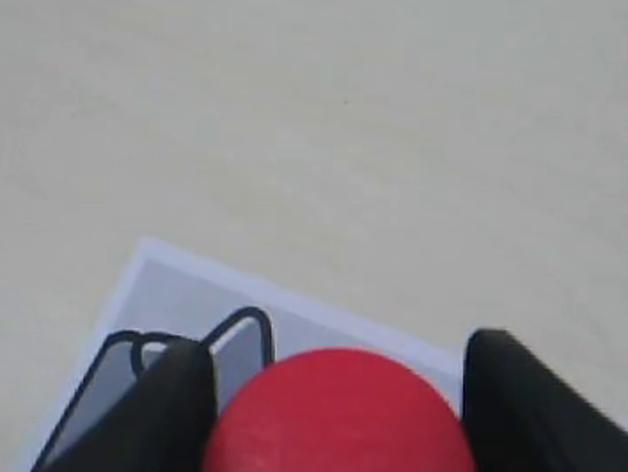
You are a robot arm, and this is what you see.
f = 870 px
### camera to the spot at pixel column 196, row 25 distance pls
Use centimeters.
21.1

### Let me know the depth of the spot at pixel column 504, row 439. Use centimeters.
9.7

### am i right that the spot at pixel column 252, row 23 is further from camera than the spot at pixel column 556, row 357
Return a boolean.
True

